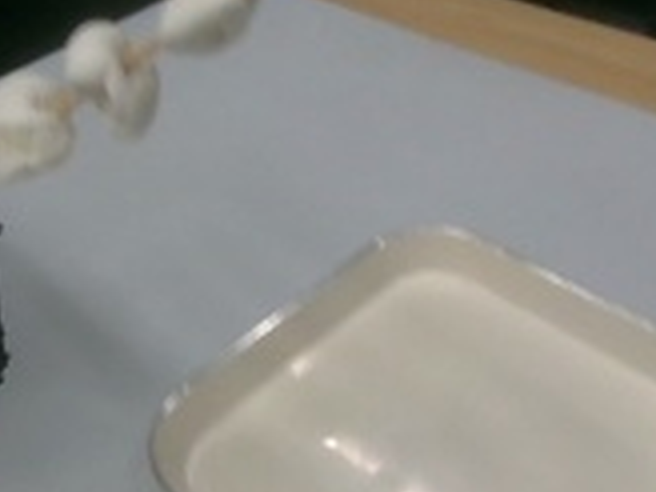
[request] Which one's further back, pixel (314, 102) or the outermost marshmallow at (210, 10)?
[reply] Pixel (314, 102) is further.
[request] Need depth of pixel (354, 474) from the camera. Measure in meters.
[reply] It's 0.29 meters away.
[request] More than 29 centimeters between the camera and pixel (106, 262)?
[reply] yes
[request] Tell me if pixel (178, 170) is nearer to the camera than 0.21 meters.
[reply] no
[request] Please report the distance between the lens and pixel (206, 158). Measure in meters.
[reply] 0.44 meters.
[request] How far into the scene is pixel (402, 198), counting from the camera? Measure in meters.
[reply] Approximately 0.40 meters.
